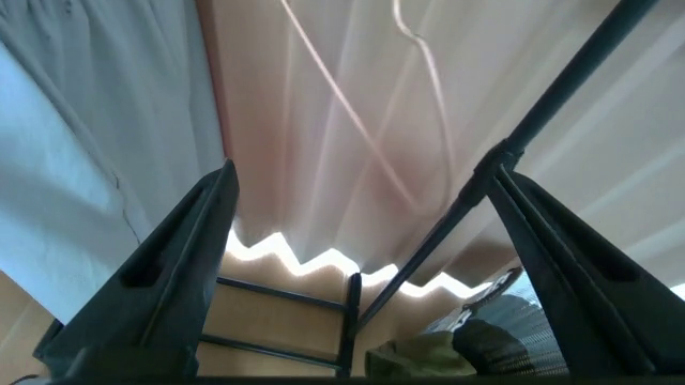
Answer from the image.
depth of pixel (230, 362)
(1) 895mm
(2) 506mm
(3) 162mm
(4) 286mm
(1) 895mm
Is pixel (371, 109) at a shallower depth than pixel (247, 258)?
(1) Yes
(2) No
(1) Yes
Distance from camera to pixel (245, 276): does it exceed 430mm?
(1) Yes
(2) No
(1) Yes
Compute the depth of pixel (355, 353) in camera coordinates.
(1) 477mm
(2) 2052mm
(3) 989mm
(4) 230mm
(3) 989mm
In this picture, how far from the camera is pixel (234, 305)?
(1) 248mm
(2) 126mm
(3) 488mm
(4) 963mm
(4) 963mm
